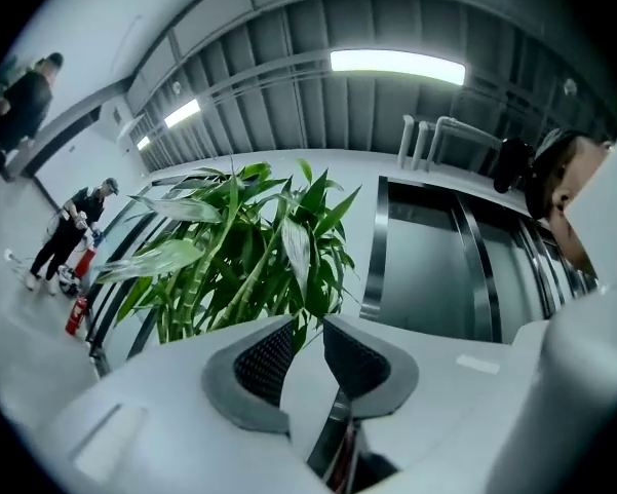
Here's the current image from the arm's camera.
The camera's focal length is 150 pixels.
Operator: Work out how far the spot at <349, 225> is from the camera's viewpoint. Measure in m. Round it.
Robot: 0.97 m
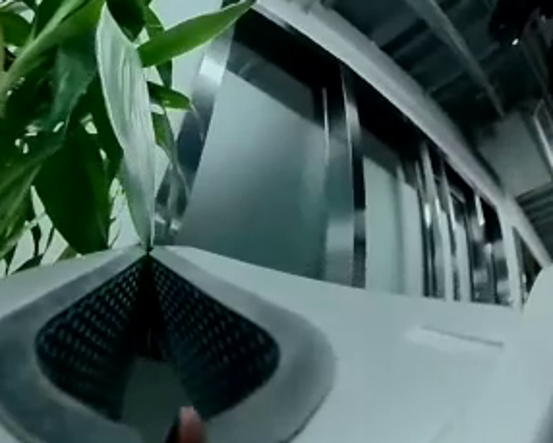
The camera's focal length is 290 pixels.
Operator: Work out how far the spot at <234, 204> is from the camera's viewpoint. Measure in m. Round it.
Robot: 0.92 m
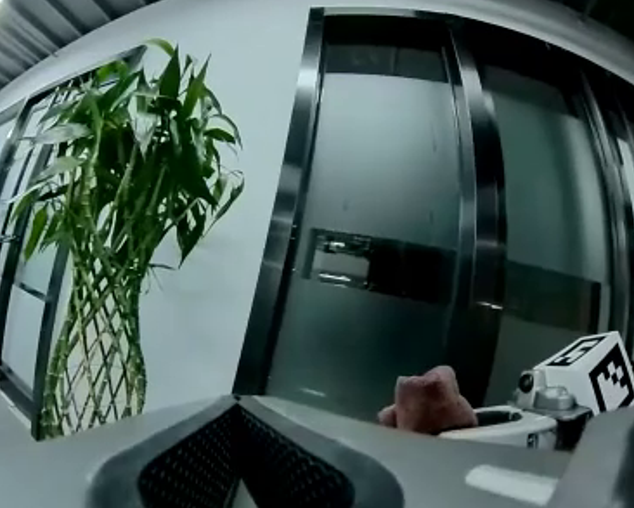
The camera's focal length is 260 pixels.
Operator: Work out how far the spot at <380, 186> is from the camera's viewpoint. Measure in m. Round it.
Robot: 1.03 m
